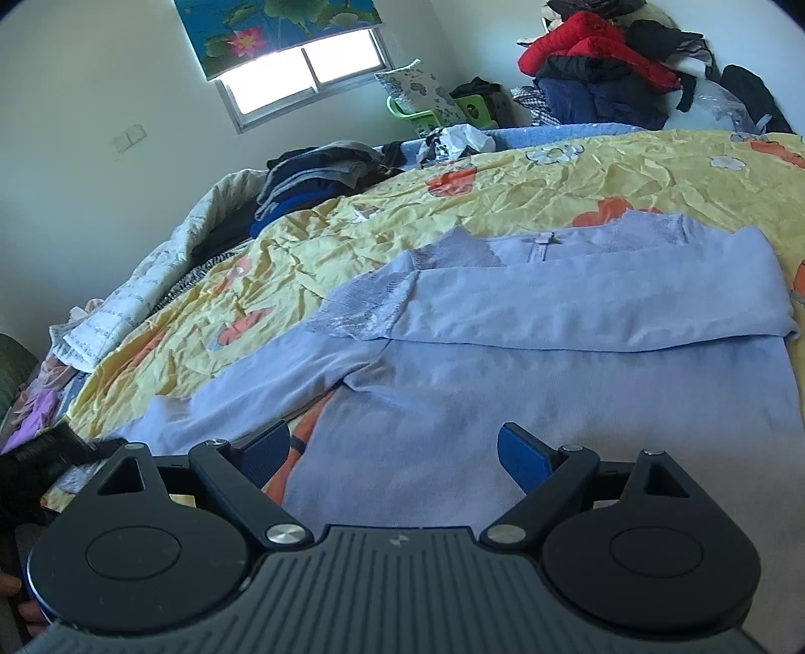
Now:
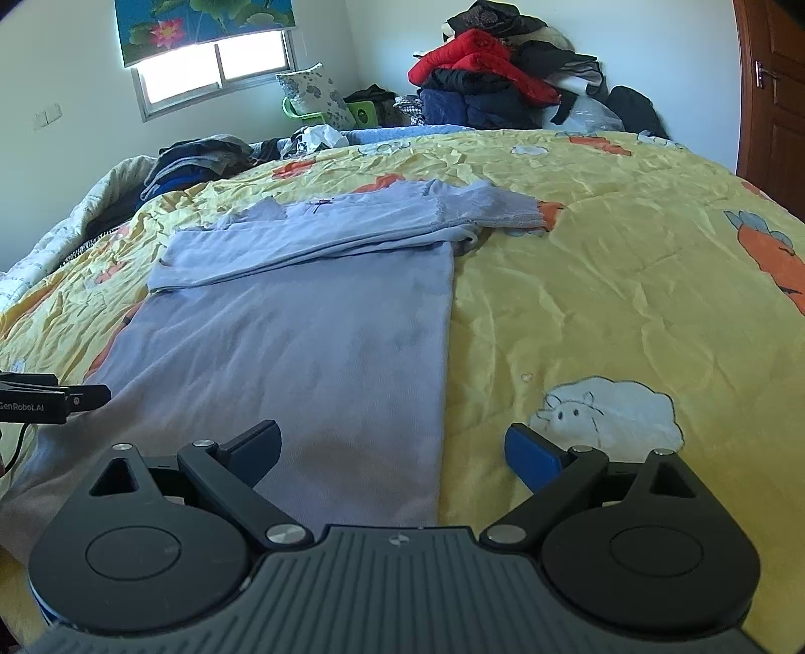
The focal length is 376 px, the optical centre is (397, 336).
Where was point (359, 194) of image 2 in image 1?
[589, 229]
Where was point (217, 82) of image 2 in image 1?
[311, 87]
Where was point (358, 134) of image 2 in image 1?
[503, 134]
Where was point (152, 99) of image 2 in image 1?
[244, 110]
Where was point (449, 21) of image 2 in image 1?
[549, 4]
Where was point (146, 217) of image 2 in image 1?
[271, 245]
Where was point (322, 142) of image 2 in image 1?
[467, 145]
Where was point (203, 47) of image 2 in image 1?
[288, 53]
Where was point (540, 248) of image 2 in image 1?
out of view
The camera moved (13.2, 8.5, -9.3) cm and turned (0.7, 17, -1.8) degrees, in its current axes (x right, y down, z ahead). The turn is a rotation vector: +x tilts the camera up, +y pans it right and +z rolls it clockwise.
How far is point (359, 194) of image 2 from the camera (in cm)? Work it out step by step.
Same point in image 1: (589, 229)
Lens distortion: too large to triangulate
Depth by eye ≈ 44.4 cm
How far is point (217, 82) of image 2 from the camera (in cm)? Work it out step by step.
Same point in image 1: (311, 87)
Lens distortion: too large to triangulate
Depth by eye ≈ 176.9 cm
